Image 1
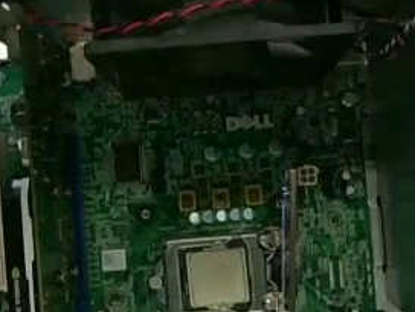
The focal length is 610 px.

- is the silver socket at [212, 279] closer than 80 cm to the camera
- yes
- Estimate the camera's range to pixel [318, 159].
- 33.9 cm or so.
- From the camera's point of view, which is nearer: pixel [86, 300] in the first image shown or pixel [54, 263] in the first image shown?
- Pixel [54, 263] in the first image shown is nearer.
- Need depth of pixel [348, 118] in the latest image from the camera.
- Approximately 34.1 cm.
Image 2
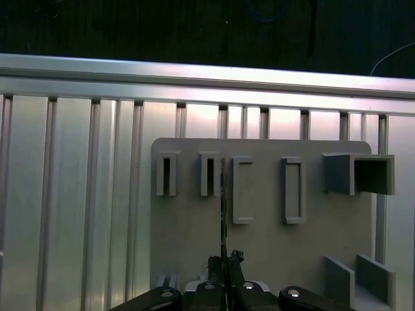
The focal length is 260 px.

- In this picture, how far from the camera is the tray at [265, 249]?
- Close to 23.6 cm.
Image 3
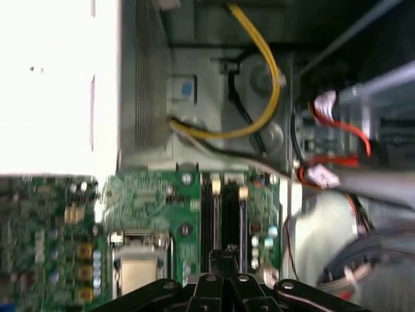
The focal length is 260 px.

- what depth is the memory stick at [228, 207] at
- The depth is 21.1 cm.
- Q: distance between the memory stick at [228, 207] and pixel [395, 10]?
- Approximately 15.8 cm.
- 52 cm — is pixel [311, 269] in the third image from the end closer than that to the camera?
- yes
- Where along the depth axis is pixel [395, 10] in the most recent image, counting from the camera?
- The depth is 11.6 cm.
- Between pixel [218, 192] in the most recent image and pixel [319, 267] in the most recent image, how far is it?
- Around 12.4 cm.
